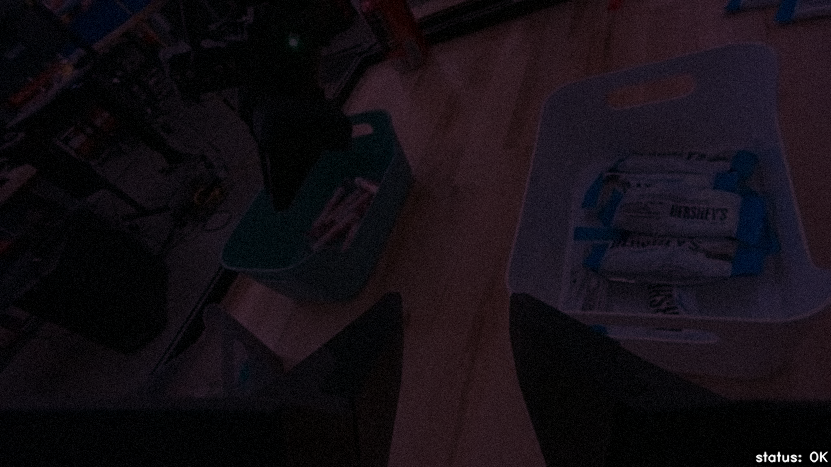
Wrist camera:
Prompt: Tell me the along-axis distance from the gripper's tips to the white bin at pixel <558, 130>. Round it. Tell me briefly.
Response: About 0.24 metres along the axis.

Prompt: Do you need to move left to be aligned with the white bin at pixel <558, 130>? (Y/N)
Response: N.

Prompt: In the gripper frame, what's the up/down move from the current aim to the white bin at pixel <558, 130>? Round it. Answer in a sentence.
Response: Move 0.02 metres up.

